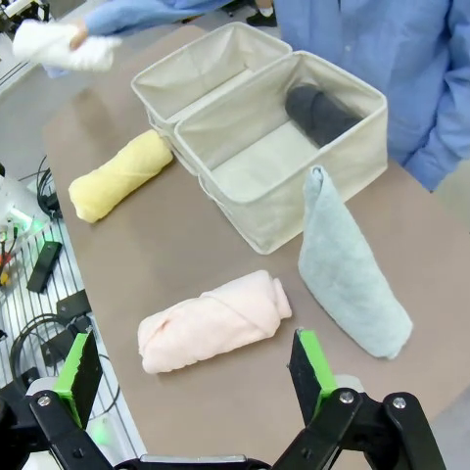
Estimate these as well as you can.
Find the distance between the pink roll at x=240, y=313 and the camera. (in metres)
0.443 metres
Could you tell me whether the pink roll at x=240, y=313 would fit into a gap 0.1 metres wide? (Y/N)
Y
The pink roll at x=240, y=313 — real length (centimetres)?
21.2 centimetres
